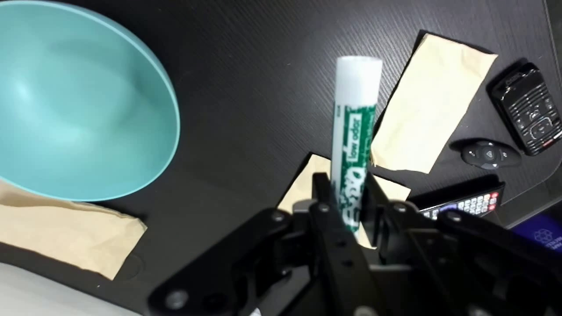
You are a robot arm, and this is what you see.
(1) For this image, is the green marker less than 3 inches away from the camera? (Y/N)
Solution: N
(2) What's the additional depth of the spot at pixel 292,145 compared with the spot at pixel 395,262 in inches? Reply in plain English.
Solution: About 10.4 inches.
